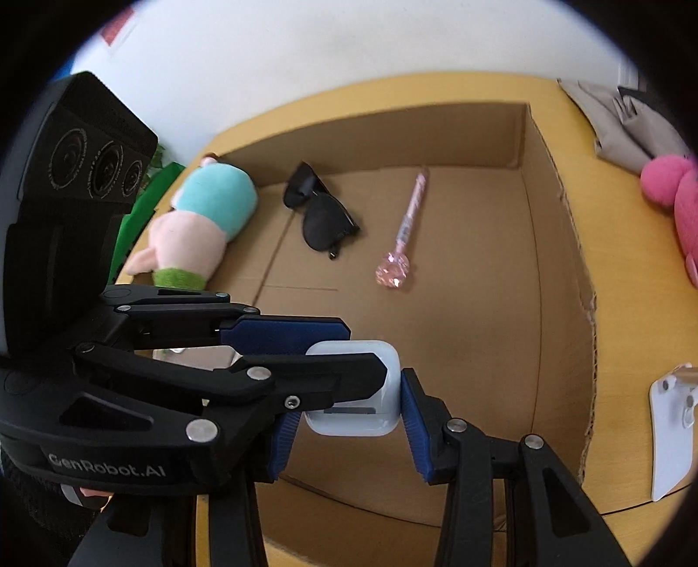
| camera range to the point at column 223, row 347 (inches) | 9.6 |
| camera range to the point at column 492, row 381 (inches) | 6.1 |
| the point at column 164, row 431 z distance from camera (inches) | 1.6 |
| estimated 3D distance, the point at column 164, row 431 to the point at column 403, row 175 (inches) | 11.9 |
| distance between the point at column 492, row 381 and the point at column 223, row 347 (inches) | 9.4 |
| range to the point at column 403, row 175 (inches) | 10.7 |
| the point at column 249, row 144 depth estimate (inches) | 11.2 |
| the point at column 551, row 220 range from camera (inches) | 5.6 |
